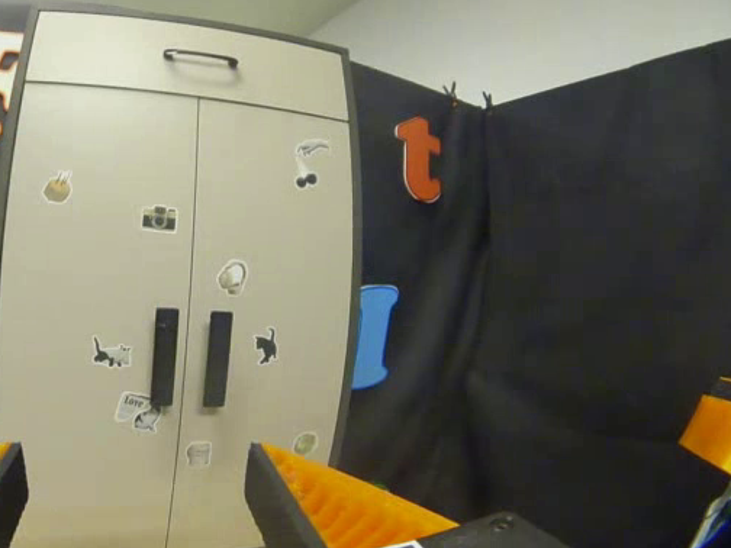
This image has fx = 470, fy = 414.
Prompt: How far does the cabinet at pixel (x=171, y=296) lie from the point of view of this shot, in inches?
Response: Close to 20.1in.

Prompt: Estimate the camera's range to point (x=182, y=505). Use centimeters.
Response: I'd say 51.9cm.

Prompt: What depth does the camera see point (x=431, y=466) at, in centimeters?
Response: Around 123.7cm.

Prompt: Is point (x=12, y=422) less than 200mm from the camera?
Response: no

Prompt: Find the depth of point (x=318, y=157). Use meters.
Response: It's roughly 0.638m from the lens.

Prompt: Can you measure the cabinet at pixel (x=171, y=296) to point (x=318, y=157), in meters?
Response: It's about 0.301m.

